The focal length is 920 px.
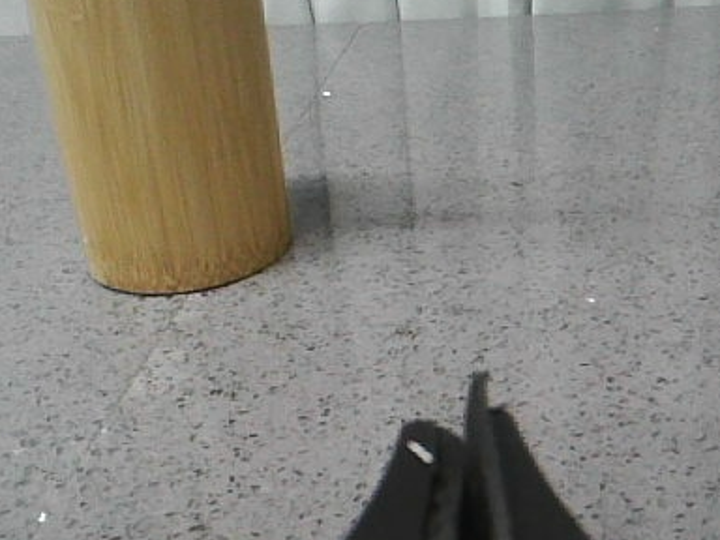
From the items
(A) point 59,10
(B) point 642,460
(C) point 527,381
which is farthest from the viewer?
(A) point 59,10

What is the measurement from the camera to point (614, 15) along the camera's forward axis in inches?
27.92

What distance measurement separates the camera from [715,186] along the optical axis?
1.297ft

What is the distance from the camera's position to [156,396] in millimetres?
294

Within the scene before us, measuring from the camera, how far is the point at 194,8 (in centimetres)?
31.1

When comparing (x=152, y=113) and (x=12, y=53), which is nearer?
(x=152, y=113)

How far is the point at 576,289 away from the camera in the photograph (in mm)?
326

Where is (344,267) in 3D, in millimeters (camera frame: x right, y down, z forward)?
(-6, -1, 362)

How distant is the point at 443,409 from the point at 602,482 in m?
0.054

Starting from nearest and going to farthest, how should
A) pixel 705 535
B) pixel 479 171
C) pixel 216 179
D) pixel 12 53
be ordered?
pixel 705 535, pixel 216 179, pixel 479 171, pixel 12 53

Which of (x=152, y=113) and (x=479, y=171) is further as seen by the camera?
(x=479, y=171)

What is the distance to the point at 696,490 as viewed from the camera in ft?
0.752

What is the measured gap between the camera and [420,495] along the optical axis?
92mm

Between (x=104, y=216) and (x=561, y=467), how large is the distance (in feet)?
0.629

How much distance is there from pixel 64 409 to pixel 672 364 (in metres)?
0.186

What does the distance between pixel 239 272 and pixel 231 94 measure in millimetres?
68

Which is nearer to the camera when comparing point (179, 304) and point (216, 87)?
point (216, 87)

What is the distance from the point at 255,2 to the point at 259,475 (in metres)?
0.171

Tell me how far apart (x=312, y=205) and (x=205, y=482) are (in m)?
0.186

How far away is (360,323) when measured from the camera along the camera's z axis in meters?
0.321

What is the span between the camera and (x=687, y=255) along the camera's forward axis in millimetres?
341

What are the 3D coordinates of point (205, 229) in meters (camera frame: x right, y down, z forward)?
(-0.056, -0.015, 0.343)

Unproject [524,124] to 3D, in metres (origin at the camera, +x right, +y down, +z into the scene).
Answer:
(0.089, -0.079, 0.494)
